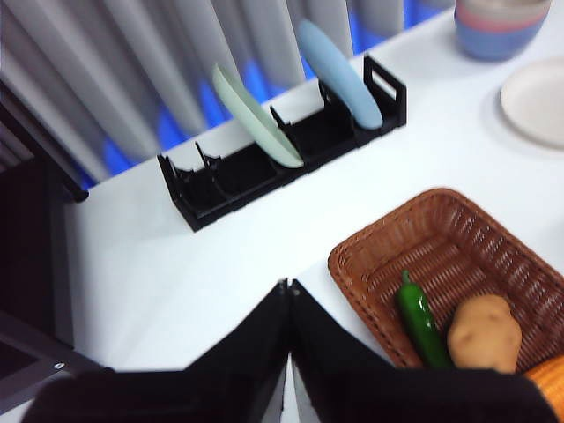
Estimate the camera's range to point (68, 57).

62.1 cm

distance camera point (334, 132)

69.3 cm

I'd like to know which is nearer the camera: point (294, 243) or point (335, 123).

point (294, 243)

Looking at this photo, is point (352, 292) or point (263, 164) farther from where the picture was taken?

point (263, 164)

